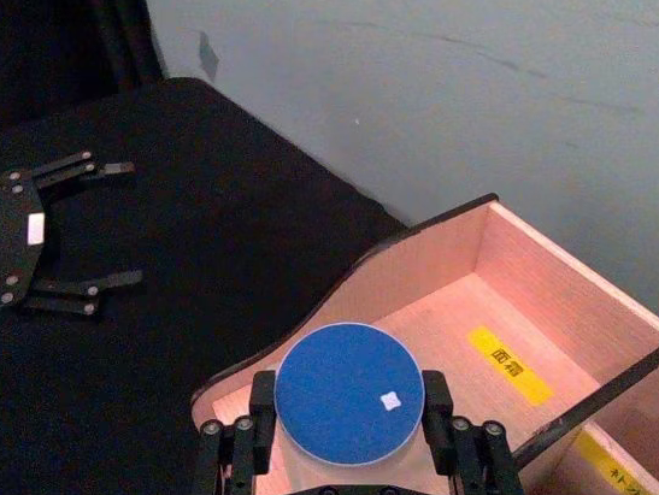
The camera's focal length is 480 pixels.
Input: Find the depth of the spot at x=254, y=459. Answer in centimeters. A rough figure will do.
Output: Approx. 13cm
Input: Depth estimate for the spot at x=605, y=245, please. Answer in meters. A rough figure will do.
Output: Approx. 0.30m
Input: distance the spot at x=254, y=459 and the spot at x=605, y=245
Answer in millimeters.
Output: Approx. 260mm
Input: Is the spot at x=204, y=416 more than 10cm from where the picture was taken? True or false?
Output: True
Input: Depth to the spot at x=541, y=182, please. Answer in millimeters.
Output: Approx. 312mm
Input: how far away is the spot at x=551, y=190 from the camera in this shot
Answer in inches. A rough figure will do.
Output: Approx. 12in
